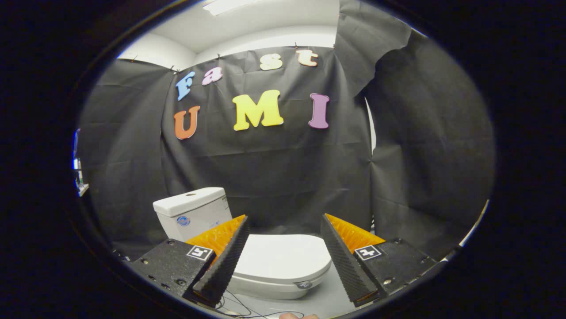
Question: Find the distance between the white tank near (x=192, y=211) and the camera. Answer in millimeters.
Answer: 414

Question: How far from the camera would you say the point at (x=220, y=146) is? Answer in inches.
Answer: 42.1

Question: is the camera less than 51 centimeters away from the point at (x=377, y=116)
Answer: no

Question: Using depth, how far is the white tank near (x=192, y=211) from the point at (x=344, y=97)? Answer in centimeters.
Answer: 120.4

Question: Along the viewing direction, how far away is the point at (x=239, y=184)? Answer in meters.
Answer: 1.124

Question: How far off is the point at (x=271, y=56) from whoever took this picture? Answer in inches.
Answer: 36.6

